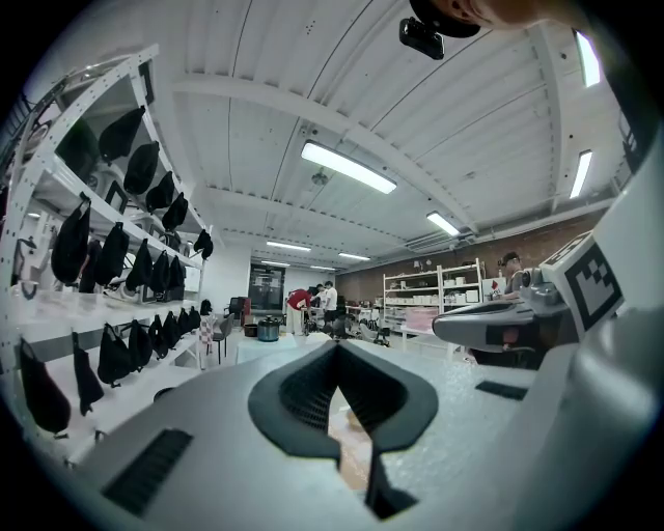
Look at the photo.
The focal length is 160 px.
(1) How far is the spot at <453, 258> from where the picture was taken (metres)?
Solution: about 3.560 m
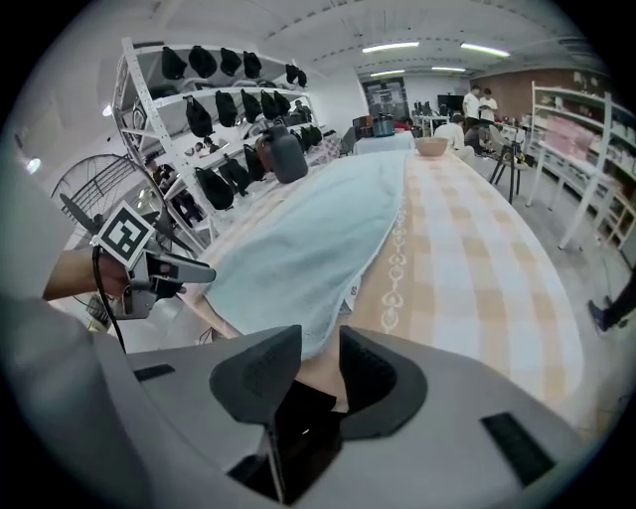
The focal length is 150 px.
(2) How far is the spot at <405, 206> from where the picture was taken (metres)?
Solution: about 0.224 m
